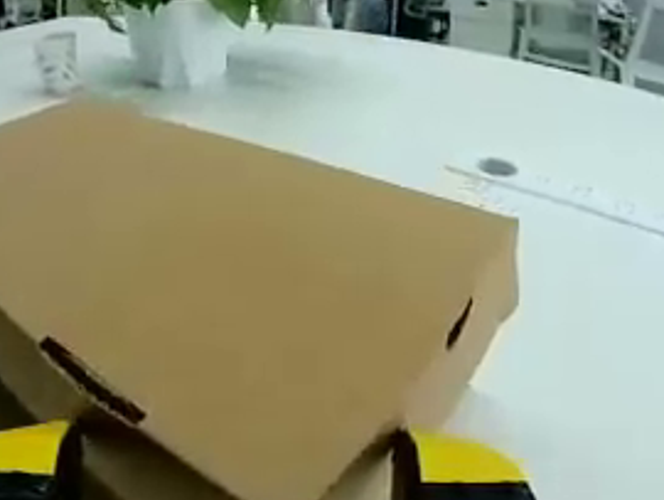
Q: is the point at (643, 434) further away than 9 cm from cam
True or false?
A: True.
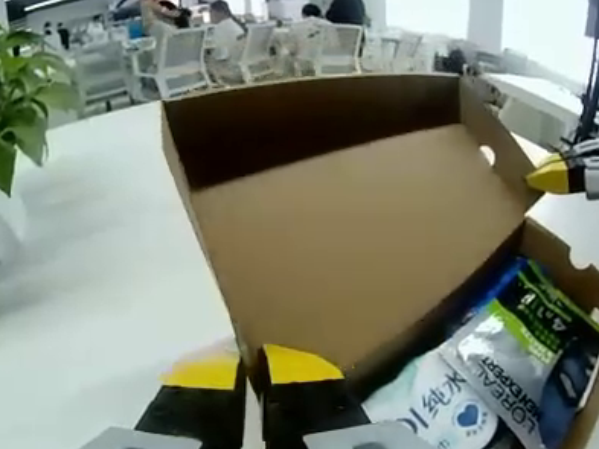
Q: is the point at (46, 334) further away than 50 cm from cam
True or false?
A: False.
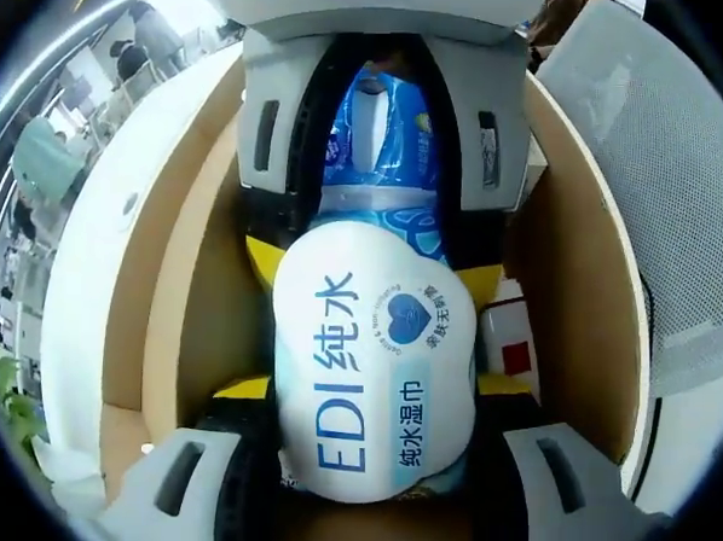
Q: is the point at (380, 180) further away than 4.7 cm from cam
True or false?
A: True.
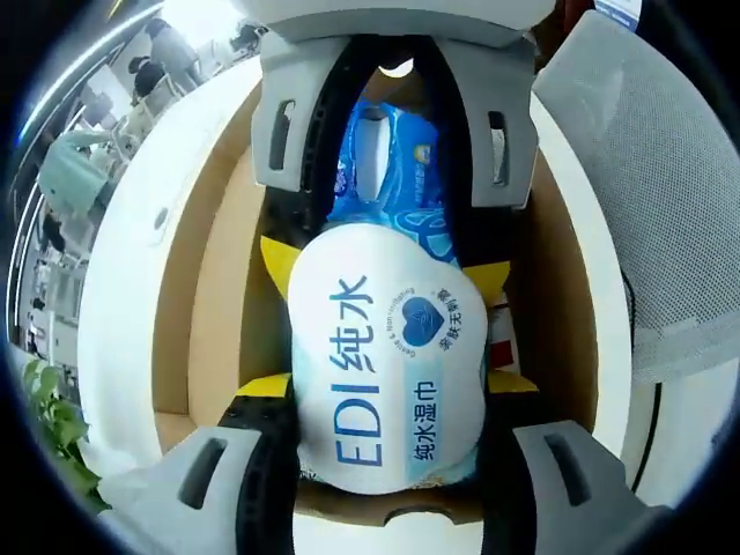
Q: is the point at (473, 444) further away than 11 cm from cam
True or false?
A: False.
